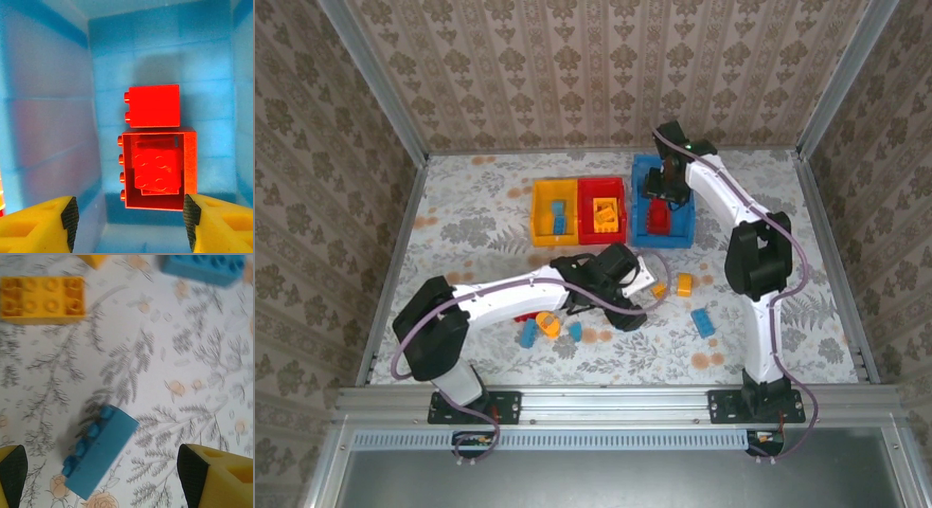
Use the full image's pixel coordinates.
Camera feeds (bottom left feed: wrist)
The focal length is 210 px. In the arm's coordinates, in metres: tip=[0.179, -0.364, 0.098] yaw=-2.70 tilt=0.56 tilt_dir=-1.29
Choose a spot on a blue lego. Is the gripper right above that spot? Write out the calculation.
Blue lego: at (99, 456)
Spot straight below the gripper: (94, 434)
Gap right in the picture ≈ 0.003 m
Gap up in the picture ≈ -0.014 m
Picture right, in the arm's axes = (cos(yaw), sin(yaw)) = (cos(-2.70), sin(-2.70)) = (-0.904, -0.427)
Picture up, in the arm's axes = (-sin(yaw), cos(yaw)) = (0.427, -0.904)
Move = gap right × picture right + gap up × picture up = 0.003 × (-0.904, -0.427) + (-0.014) × (0.427, -0.904) = (-0.009, 0.011) m
New position = tip + move = (0.179, -0.364) + (-0.009, 0.011) = (0.170, -0.353) m
Length of the move = √((-0.009)² + 0.011²) = 0.014 m
Lined up (within 0.02 m)? 0.014 < 0.02, so yes
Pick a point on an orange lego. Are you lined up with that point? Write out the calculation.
Orange lego: at (41, 299)
Spot straight below the gripper: (94, 434)
Gap right in the picture ≈ -0.038 m
Gap up in the picture ≈ 0.099 m
Picture right, in the arm's axes = (cos(yaw), sin(yaw)) = (cos(-2.70), sin(-2.70)) = (-0.904, -0.427)
Picture up, in the arm's axes = (-sin(yaw), cos(yaw)) = (0.427, -0.904)
Move = gap right × picture right + gap up × picture up = -0.038 × (-0.904, -0.427) + 0.099 × (0.427, -0.904) = (0.077, -0.073) m
New position = tip + move = (0.179, -0.364) + (0.077, -0.073) = (0.256, -0.437) m
Length of the move = √(0.077² + (-0.073)²) = 0.106 m
Lined up (within 0.02 m)? 0.106 ≥ 0.02, so no
